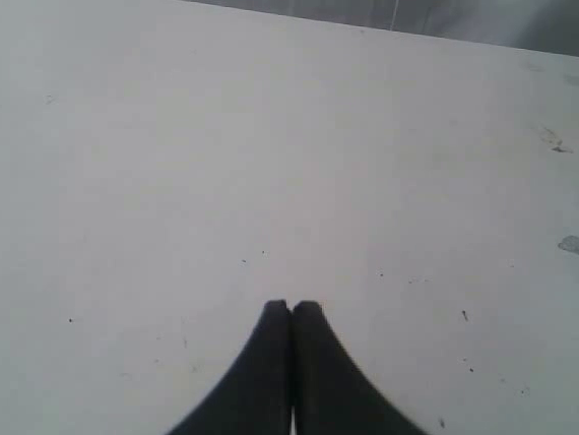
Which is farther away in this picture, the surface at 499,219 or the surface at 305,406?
The surface at 499,219.
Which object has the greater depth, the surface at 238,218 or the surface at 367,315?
The surface at 238,218.
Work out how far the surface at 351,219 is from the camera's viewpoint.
36.8 centimetres.
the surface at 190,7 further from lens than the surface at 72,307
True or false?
True.
